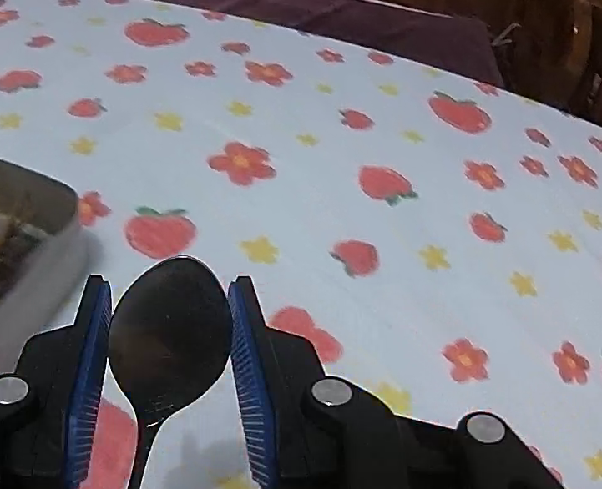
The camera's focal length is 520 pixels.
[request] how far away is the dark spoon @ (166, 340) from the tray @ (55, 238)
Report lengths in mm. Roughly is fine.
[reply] 178 millimetres.
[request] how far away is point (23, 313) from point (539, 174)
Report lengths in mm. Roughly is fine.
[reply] 493 millimetres.
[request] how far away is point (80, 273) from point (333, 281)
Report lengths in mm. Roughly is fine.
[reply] 170 millimetres.
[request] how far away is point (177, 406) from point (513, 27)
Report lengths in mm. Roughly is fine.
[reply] 1130 millimetres.
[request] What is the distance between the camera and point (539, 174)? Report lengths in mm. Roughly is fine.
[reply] 507 millimetres.
